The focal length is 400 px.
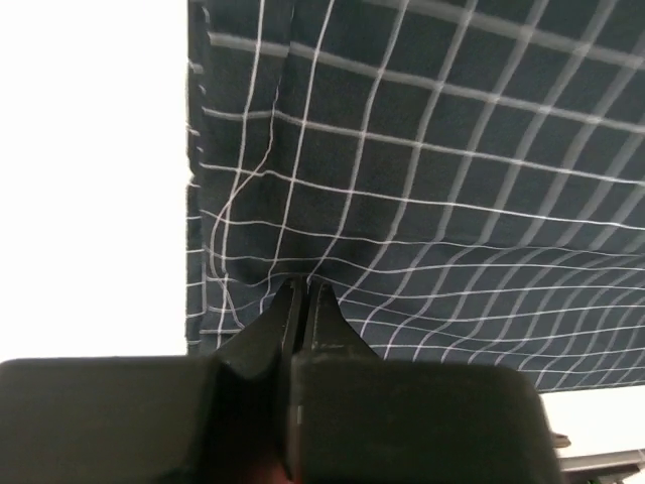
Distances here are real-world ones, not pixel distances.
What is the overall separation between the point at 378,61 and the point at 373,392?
0.289ft

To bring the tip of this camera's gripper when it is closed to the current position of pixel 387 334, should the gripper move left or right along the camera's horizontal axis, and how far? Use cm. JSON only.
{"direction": "right", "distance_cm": 3.6}

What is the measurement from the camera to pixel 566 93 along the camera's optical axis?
0.365ft

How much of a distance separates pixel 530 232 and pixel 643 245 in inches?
2.15

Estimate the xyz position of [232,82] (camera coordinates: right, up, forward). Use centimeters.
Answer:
(-2.2, 3.9, 9.4)

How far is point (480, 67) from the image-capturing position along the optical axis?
0.10 m

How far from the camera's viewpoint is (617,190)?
13.4 centimetres

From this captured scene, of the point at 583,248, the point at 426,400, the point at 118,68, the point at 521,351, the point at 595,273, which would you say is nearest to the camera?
the point at 426,400

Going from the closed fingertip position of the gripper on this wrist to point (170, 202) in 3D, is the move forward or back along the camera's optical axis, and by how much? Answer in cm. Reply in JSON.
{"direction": "back", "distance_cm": 2.4}

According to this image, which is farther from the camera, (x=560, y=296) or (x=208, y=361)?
(x=560, y=296)

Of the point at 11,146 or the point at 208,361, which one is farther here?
the point at 11,146

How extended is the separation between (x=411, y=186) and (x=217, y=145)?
0.06m

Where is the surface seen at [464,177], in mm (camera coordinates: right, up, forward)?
(44, 21, 124)

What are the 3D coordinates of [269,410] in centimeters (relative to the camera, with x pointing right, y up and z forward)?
(-0.8, -2.5, 5.9)

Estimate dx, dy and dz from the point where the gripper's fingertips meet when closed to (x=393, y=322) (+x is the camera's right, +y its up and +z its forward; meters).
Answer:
(0.038, -0.017, 0.026)

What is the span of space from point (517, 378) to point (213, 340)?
147 millimetres

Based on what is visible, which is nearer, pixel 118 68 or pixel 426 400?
pixel 426 400

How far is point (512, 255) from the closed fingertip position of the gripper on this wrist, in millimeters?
82

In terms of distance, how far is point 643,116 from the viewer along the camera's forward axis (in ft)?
0.39

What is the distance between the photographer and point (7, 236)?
0.407 feet

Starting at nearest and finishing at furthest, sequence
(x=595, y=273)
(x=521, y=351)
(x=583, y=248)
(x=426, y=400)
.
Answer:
1. (x=426, y=400)
2. (x=583, y=248)
3. (x=595, y=273)
4. (x=521, y=351)

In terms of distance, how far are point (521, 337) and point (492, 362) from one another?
0.078 feet

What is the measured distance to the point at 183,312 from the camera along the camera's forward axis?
0.16 m

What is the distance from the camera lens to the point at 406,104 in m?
0.11

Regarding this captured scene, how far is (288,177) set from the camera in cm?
11.4

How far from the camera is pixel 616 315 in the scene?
21.1 centimetres

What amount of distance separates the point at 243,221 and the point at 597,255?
14.5cm
